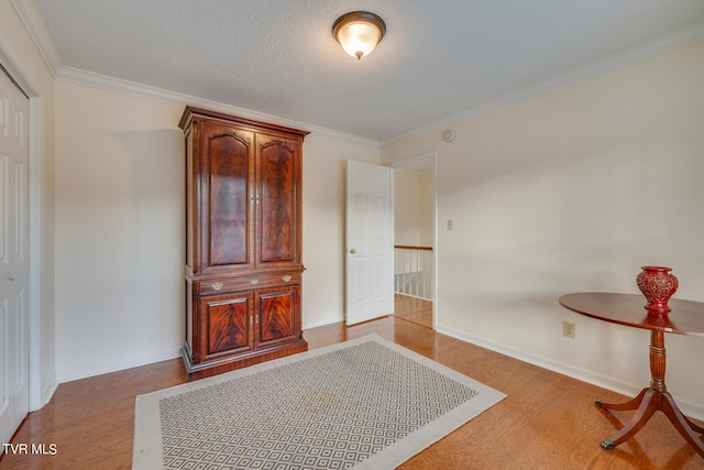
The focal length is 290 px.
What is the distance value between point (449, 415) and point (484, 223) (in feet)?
5.97

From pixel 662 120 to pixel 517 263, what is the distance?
1.39 m

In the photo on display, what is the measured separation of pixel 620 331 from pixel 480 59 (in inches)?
88.8

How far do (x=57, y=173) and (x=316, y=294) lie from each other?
260cm

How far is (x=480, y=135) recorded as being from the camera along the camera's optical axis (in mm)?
3002

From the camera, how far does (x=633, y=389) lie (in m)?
2.10

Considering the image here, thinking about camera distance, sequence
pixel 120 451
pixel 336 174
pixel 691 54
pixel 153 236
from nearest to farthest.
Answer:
pixel 120 451 < pixel 691 54 < pixel 153 236 < pixel 336 174

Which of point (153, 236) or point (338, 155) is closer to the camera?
point (153, 236)

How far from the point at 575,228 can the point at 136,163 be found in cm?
373

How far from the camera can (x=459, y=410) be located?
6.36 ft

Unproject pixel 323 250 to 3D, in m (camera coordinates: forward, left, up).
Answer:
(3.72, 0.36, -0.20)

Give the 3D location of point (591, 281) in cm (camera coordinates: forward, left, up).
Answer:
(228, -186, -36)

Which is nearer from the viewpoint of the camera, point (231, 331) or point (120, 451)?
point (120, 451)

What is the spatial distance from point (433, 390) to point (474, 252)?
1475 mm

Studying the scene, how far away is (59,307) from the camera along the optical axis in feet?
7.51

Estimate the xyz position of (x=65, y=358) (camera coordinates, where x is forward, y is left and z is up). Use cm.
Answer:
(232, 226, -97)

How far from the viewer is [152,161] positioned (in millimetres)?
2629

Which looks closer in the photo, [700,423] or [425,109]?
[700,423]

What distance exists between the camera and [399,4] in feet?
5.36

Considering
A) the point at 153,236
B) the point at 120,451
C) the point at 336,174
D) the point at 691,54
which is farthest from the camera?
the point at 336,174

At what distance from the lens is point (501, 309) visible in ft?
9.36

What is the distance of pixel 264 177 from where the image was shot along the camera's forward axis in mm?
2688

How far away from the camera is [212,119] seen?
241 cm
